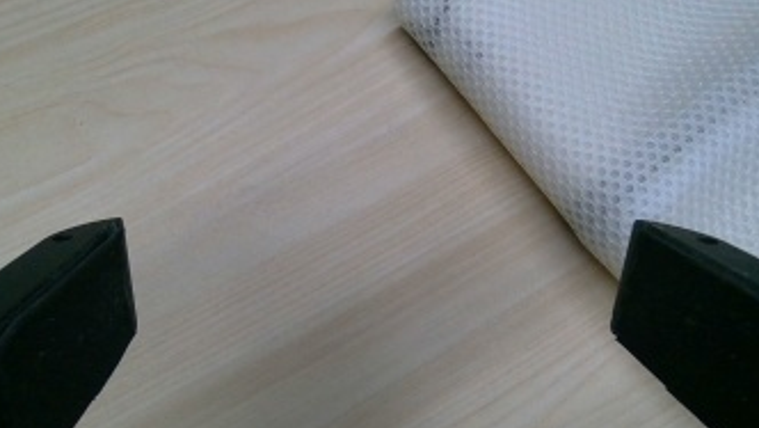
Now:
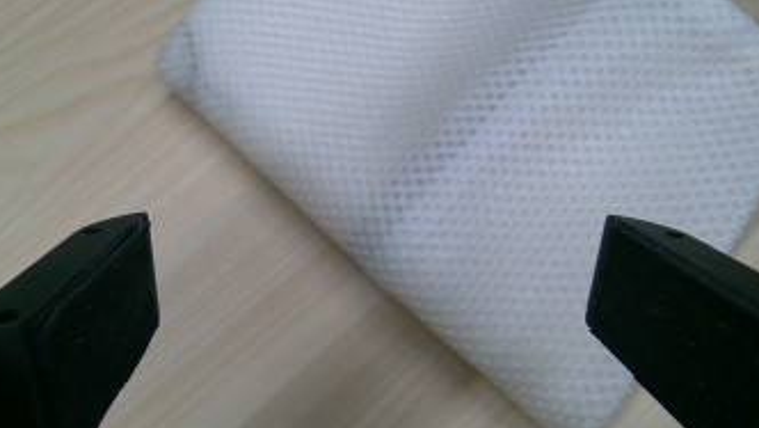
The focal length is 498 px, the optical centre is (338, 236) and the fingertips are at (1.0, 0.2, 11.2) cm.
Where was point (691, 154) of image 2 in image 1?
out of view
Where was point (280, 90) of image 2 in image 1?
[526, 45]
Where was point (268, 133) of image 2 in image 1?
[500, 85]
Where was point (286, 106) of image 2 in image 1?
[527, 63]
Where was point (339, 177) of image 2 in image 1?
[568, 138]
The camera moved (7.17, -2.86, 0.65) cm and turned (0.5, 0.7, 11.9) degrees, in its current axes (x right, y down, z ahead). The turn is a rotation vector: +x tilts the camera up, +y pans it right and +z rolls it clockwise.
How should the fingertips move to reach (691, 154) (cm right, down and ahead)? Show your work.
Match in image 1: out of view, so can't triangulate
Depth: about 16.8 cm
Right of the camera = (x - centre x) * depth / focal length = (691 - 338) * 16.8 / 498 = 11.9 cm
Down from the camera = (y - centre y) * depth / focal length = (154 - 236) * 16.8 / 498 = -2.8 cm
Offset = (right, down, depth) - fingertips = (11.9, -2.8, 16.8) - (1.0, 0.2, 11.2) = (10.9, -3.0, 5.6) cm
Between the fingers? no
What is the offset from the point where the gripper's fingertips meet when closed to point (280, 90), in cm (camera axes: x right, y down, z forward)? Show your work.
Match in image 1: (526, 45)
Lens distortion: small
With the camera's turn undone = (526, 45) rotated by (-0.5, -0.7, -11.9) degrees = (476, 17)
Shift in x = 476 - 280 = 196 px
Pixels from centre = 476 - 338 = 138 px
Depth = (focal length * move right - pixels from centre * move ahead) / shift = (498 * 7.17 - 138 * 0.65) / 196 = (3570.66 - 89.7) / 196 = 3480.96 / 196 = 17.8 cm
Right of the camera = (x - centre x) * depth / focal length = (280 - 338) * 17.8 / 498 = -2.1 cm
Down from the camera = (y - centre y) * depth / focal length = (90 - 236) * 17.8 / 498 = -5.2 cm
Offset = (right, down, depth) - fingertips = (-2.1, -5.2, 17.8) - (1.0, 0.2, 11.2) = (-3.1, -5.4, 6.6) cm
Between the fingers? no
